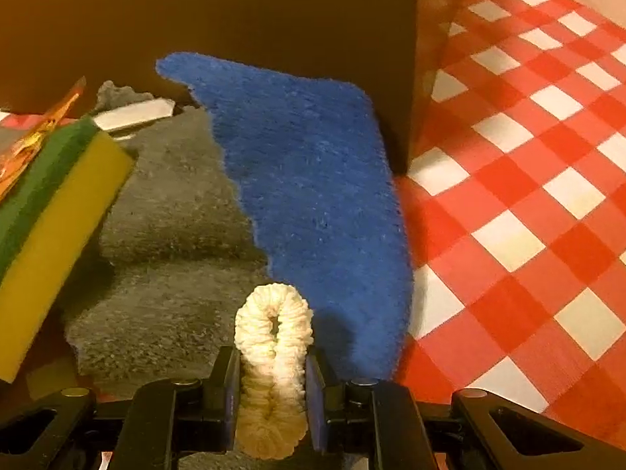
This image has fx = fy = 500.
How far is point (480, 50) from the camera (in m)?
0.30
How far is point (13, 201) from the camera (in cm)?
17.9
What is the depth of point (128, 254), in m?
0.20
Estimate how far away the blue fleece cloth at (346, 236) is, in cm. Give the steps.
Actual size: about 12.2 cm
Edges: (254, 67), (403, 341)
Size in the image = sqrt((403 - 254)^2 + (341 - 67)^2) = 312 px
Distance from the camera = focal length * actual size / size in the image = 500 * 12.2 / 312 = 19.6 cm
